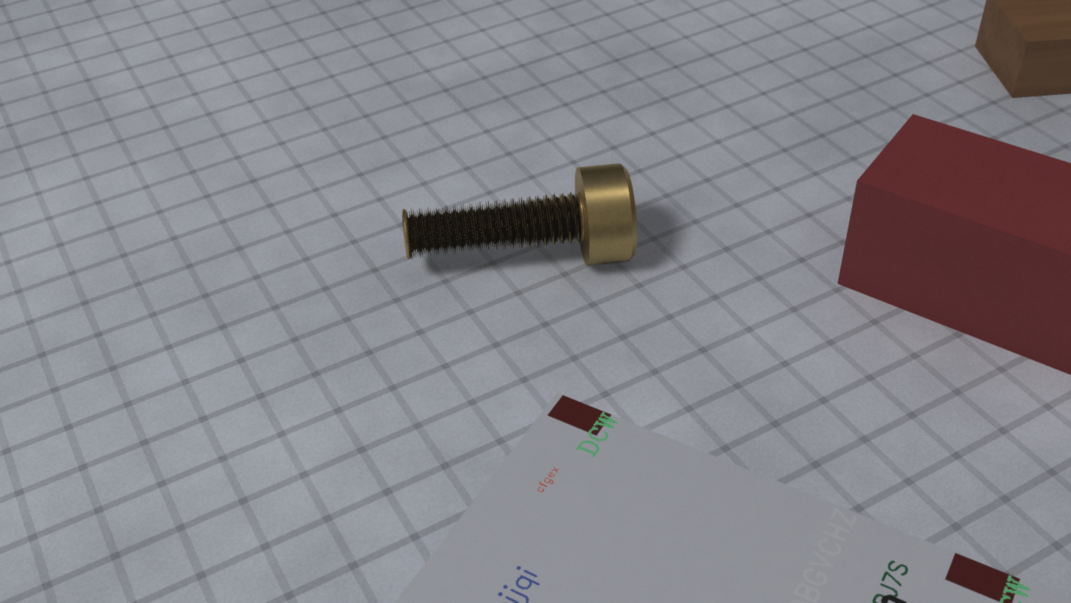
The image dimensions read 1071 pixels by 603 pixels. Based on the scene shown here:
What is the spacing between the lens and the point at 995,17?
1.427ft

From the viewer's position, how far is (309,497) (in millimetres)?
301

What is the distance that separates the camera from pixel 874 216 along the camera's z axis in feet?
1.09

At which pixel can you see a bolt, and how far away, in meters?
(554, 219), 0.352 meters

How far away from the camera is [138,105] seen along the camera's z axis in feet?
1.45

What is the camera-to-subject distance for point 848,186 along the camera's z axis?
0.39 meters

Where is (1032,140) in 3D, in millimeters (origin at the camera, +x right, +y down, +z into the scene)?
(173, -56, 408)

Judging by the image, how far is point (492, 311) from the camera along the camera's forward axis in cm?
35.1

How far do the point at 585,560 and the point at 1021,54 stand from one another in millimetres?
271

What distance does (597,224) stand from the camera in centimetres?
34.5

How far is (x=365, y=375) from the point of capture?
13.09 inches

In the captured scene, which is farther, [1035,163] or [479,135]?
[479,135]

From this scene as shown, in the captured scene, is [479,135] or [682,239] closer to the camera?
[682,239]

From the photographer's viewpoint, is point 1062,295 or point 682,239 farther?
point 682,239

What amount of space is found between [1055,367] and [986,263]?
0.120ft

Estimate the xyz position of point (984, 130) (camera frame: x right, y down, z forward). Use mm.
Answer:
(159, -60, 413)

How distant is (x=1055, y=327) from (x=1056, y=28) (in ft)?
0.49

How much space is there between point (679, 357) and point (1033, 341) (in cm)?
9.8
